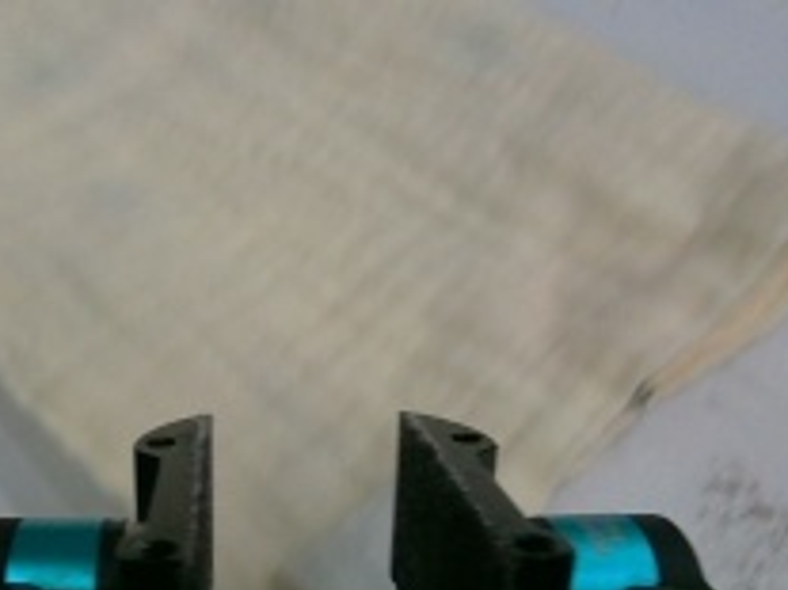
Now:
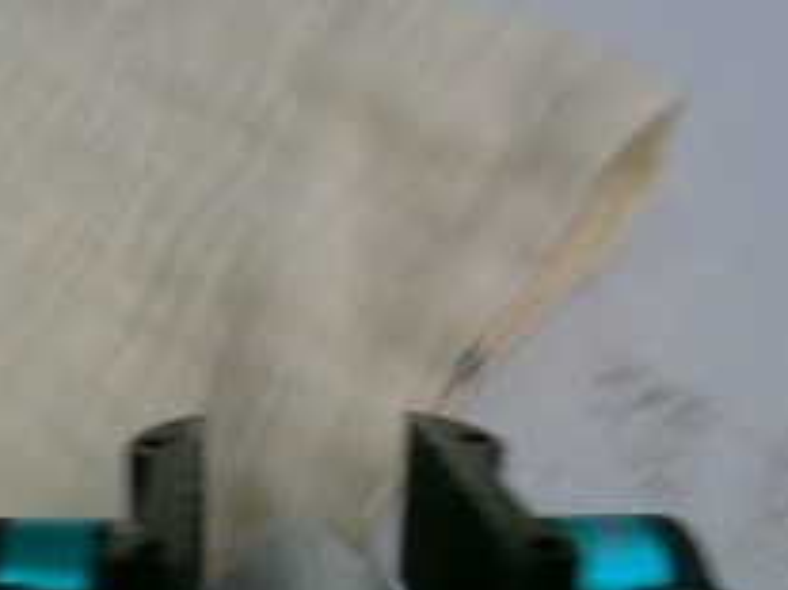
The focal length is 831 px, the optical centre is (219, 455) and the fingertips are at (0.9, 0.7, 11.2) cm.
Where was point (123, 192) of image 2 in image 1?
[340, 215]
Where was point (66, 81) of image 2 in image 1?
[298, 117]
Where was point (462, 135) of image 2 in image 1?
[659, 215]
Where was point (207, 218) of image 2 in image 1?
[417, 252]
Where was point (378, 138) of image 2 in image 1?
[581, 210]
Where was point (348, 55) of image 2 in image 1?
[559, 141]
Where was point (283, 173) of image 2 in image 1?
[492, 228]
